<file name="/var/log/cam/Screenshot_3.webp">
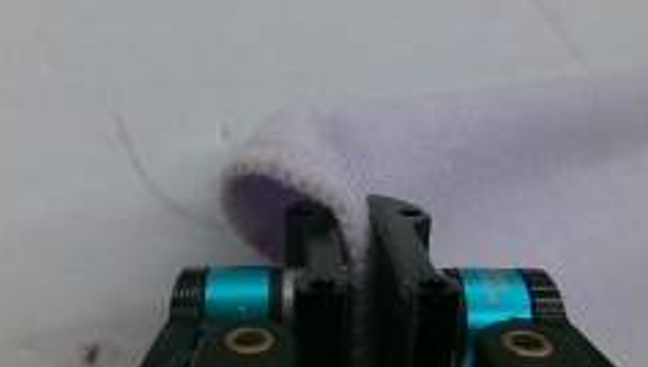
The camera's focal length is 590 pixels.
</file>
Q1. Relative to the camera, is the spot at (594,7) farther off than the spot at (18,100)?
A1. yes

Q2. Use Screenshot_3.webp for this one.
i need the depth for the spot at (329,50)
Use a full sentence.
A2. The estimated depth of the spot at (329,50) from the camera is 16.7 cm.

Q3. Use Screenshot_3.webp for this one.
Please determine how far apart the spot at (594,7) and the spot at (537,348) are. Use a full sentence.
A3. In the real scene, the spot at (594,7) and the spot at (537,348) are separated by 18.6 cm, point to point.

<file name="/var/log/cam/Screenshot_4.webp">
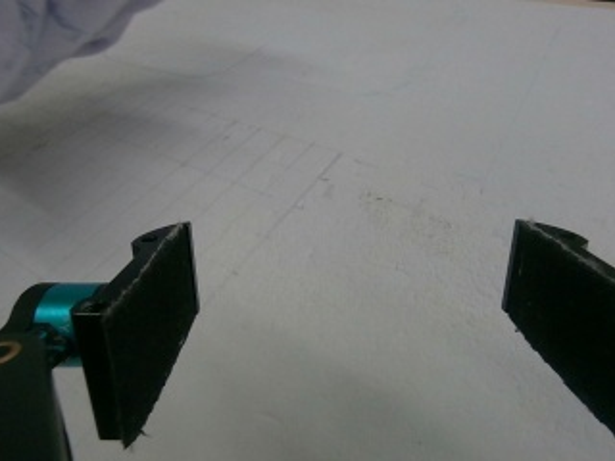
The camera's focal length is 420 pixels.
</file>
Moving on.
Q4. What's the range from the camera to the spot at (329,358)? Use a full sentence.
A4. Looking through the camera, the spot at (329,358) is about 15.2 cm away.

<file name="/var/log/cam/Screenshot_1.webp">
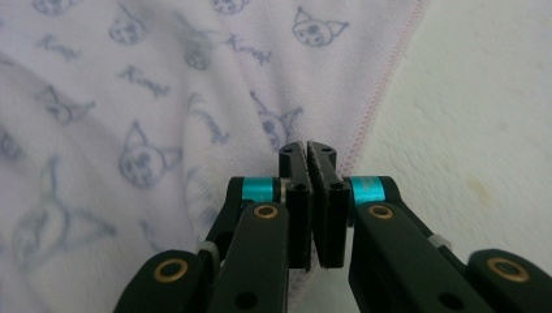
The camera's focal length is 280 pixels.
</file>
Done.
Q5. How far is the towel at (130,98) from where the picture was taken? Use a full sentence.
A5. Relative to the camera, the towel at (130,98) sits at a depth of 12.1 cm.

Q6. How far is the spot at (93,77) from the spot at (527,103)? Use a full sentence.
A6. A string stretched from the spot at (93,77) to the spot at (527,103) would measure 19.6 cm.

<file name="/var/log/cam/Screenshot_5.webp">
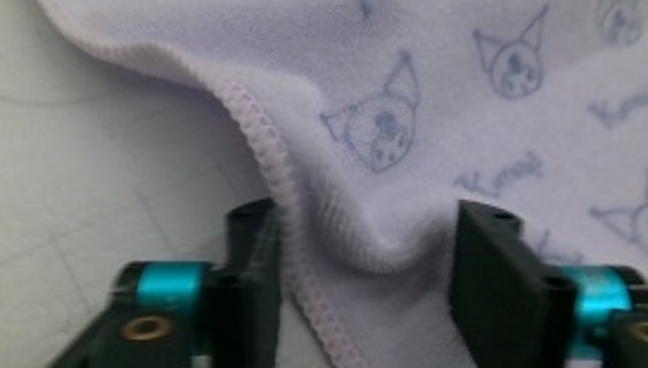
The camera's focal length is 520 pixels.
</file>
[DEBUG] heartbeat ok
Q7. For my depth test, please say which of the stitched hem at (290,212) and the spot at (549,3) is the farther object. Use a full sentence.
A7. Of the stitched hem at (290,212) and the spot at (549,3), the camera is farther from the spot at (549,3).

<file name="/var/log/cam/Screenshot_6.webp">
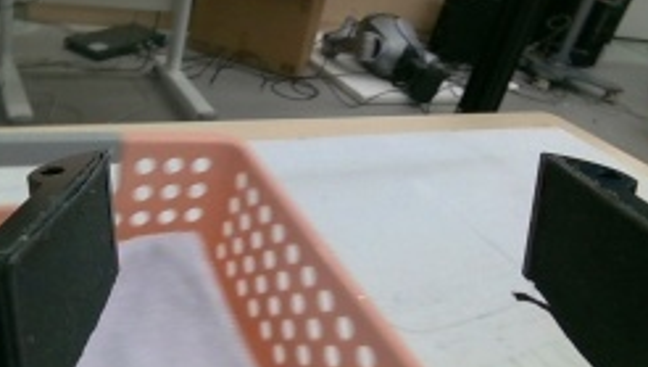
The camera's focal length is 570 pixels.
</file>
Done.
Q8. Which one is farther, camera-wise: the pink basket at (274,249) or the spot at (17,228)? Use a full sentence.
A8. Comparing the pink basket at (274,249) with the spot at (17,228), the object at greater depth is the pink basket at (274,249).

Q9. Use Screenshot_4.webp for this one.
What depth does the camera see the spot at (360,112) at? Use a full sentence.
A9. The spot at (360,112) is at a depth of 26.0 cm.

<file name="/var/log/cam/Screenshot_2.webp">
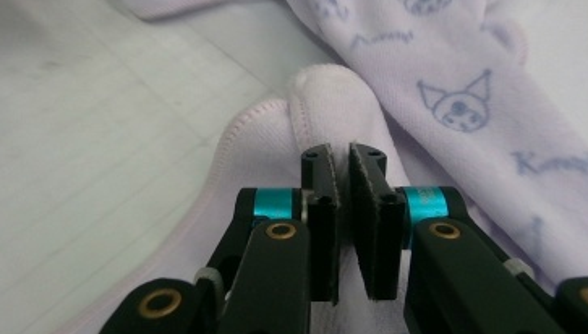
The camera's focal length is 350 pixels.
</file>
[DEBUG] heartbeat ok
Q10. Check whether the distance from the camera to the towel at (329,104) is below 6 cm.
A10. no

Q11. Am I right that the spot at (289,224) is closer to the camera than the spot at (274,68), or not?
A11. yes

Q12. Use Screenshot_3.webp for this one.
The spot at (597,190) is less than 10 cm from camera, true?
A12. no

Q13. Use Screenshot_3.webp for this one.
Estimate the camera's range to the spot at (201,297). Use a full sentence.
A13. The depth of the spot at (201,297) is 8.0 cm.

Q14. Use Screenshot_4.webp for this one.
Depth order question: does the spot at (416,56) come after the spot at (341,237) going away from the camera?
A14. yes

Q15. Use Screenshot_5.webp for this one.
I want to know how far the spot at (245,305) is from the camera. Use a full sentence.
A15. The image puts the spot at (245,305) at a depth of 6.8 cm.

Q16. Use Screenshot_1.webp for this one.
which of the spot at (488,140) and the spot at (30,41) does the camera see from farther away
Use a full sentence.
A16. Comparing the spot at (30,41) and the spot at (488,140), the more distant object is the spot at (30,41).

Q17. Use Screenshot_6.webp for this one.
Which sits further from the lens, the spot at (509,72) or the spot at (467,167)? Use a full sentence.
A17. Of the two, the spot at (467,167) and the spot at (509,72), the farther is the spot at (509,72).

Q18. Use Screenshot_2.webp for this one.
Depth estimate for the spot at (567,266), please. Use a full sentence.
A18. The z-distance from the camera to the spot at (567,266) is 12.8 cm.

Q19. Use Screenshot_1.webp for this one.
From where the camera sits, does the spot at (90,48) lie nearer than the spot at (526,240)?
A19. no

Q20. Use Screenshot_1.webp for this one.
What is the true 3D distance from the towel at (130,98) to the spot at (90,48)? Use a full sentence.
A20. Going straight from the towel at (130,98) to the spot at (90,48) covers 4.3 cm.

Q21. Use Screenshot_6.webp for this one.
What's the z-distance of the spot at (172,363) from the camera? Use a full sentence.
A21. By my estimate, the spot at (172,363) is 26.7 cm from the camera.

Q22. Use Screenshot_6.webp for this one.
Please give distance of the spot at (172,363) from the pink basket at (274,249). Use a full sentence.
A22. Between the spot at (172,363) and the pink basket at (274,249), the distance is 7.2 cm.

